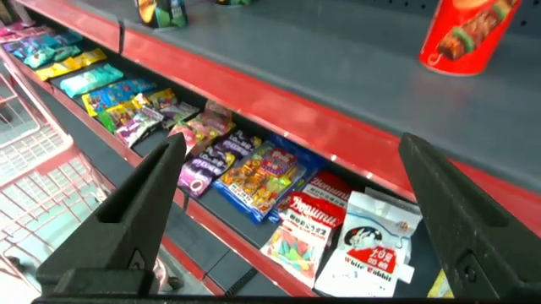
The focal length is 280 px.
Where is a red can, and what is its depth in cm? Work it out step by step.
Pixel: (470, 21)
Edges: (433, 19), (497, 42)
Apparent size = √((497 - 433)² + (42 - 19)²) = 68 px
True size ≈ 6.1 cm
Distance = focal length × true size / apparent size = 280 × 6.1 / 68 = 25.1 cm
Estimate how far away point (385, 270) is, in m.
0.515
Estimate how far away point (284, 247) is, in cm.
56.7
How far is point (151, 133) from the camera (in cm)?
86.8
